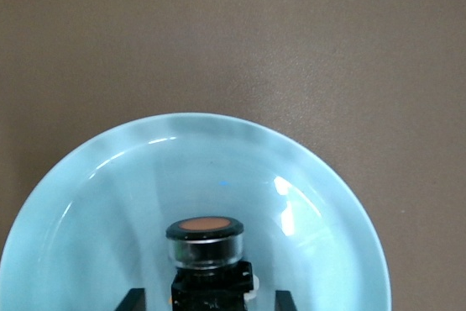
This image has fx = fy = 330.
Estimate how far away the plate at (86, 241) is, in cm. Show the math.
Physical size ≈ 17.4 cm
Opposite edges: (3, 250), (382, 250)
Size in the image = 382 − 3 = 379 px
Depth = focal length × physical size ÷ size in the image = 330 × 17.4 ÷ 379 = 15.2 cm
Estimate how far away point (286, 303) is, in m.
0.139
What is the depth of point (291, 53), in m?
0.159
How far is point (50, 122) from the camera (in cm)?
16.2
